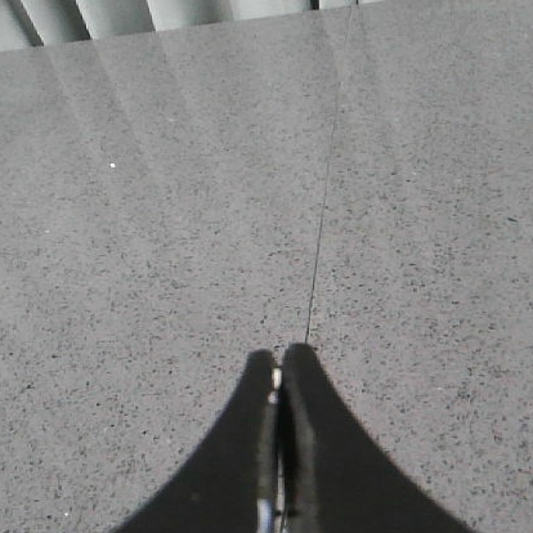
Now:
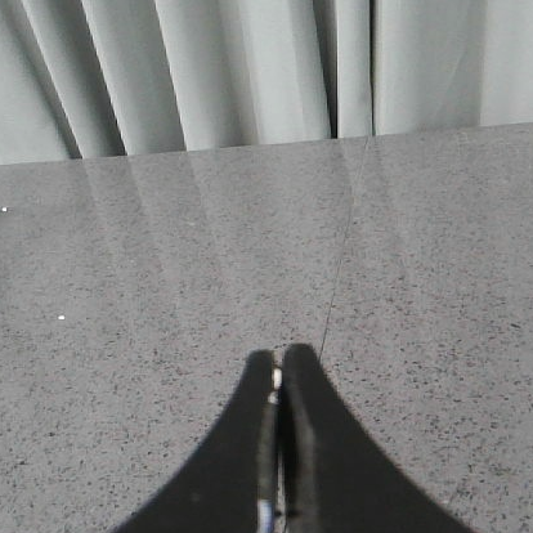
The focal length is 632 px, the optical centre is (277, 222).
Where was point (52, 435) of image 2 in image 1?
[55, 357]
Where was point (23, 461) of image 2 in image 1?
[30, 385]
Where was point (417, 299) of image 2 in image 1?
[411, 195]
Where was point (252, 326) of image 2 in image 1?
[245, 233]
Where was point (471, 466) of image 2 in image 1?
[471, 369]
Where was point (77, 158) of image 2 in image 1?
[39, 46]
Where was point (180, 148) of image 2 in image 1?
[149, 29]
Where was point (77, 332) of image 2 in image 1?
[66, 247]
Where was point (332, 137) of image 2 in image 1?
[313, 8]
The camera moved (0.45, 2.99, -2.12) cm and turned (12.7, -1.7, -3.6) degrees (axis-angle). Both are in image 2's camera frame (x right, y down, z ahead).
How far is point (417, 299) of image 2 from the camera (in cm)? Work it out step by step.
Same point in image 1: (411, 195)
Lens distortion: small
Without the rotation = (411, 195) rotated by (-12.7, 1.7, 3.6) degrees = (430, 346)
Disparity in y = 346 - 299 = 47 px
Pixels from centre = 346 - 222 = 124 px
Depth = (focal length * move down - pixels from centre * move ahead) / disparity = (632 * 2.99 - 124 * (-2.12)) / 47 = (1889.68 - (-262.88)) / 47 = 2152.56 / 47 = 45.8 cm
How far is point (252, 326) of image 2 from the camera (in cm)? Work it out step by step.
Same point in image 1: (245, 233)
Lens distortion: small
Without the rotation = (245, 233) rotated by (-12.7, 1.7, 3.6) degrees = (258, 374)
Disparity in y = 374 - 326 = 48 px
Pixels from centre = 374 - 222 = 152 px
Depth = (focal length * move down - pixels from centre * move ahead) / disparity = (632 * 2.99 - 152 * (-2.12)) / 48 = (1889.68 - (-322.24)) / 48 = 2211.92 / 48 = 46.1 cm
